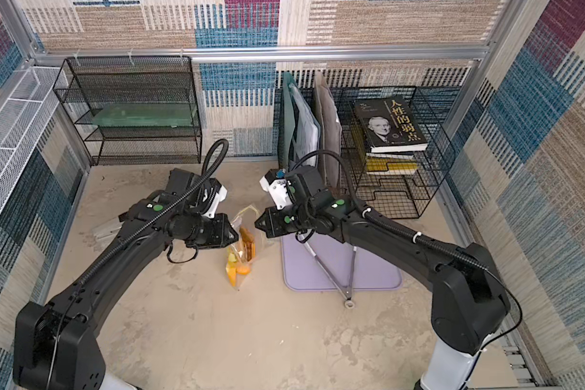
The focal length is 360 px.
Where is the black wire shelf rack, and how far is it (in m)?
(127, 110), 0.988 m
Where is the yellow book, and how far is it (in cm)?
(386, 163), 92.3 cm
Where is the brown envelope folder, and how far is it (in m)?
(328, 138), 1.024 m
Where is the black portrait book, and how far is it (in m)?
(389, 125), 0.996 m
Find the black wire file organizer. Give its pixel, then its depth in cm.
(405, 140), 95.4 cm
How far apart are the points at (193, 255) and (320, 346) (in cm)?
38.3
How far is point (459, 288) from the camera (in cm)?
47.3
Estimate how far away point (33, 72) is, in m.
0.923
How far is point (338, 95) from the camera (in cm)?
109.5
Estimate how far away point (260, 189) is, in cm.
82.0
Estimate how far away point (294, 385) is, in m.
0.798
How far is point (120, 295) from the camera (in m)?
0.503
